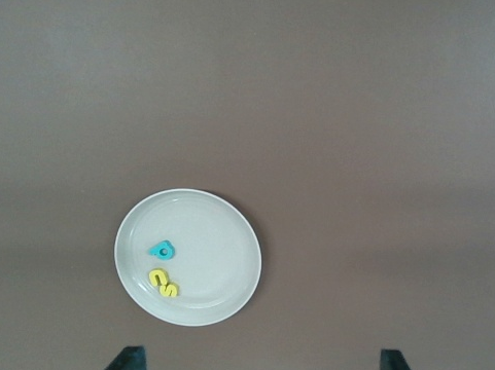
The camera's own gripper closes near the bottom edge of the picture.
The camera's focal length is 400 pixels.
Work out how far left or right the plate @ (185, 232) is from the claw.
Left: 133 mm.
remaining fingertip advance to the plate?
387 mm.
